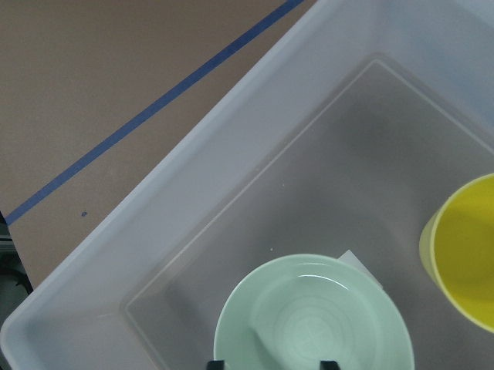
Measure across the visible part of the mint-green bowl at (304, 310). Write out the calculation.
Physical span: about 10.7 cm
Edge pixels: (221, 312), (398, 312)
Span in pixels = 398 - 221 = 177 px
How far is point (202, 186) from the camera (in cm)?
26.4
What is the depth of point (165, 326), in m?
0.291
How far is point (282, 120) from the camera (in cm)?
28.1
